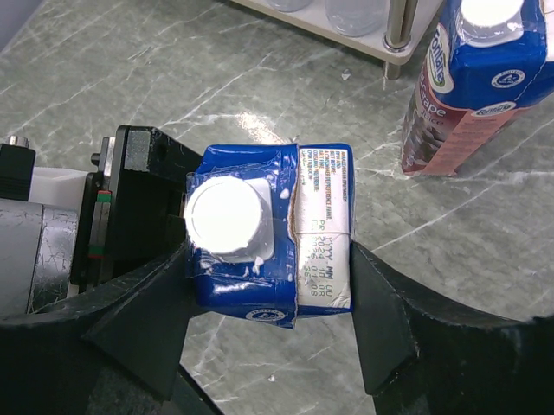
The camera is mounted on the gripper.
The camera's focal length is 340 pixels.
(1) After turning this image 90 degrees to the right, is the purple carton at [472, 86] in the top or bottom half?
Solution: bottom
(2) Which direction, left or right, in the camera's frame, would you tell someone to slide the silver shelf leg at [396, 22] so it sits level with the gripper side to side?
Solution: left
